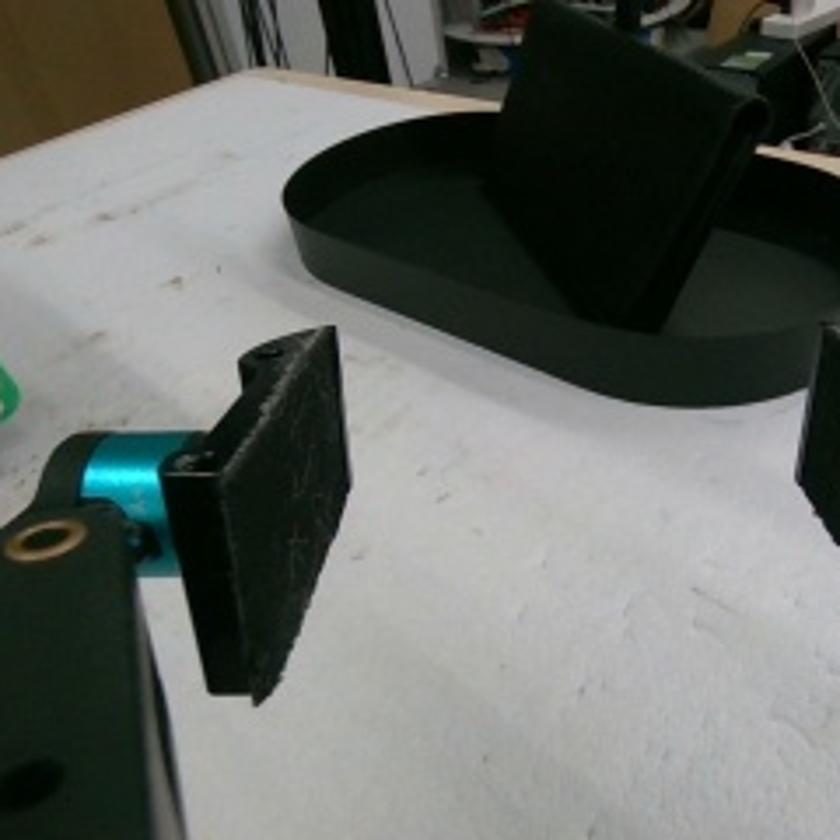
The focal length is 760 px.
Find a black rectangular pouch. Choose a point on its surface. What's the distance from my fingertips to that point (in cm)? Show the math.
Where the fingertips would meet: at (574, 463), depth: about 11.2 cm
Black rectangular pouch: at (624, 134), depth: about 29.8 cm
Ahead = object depth - fingertip depth = 29.8 - 11.2 = 18.6 cm
Right of the fingertips: about 3.5 cm
Down from the fingertips: about -11.8 cm
Total distance = sqrt(ahead^2 + right^2 + down^2) = sqrt(18.6^2 + 3.5^2 + (-11.8)^2) = 22.3 cm
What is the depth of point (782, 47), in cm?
154.7
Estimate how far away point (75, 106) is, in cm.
165.3
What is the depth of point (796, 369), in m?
0.26
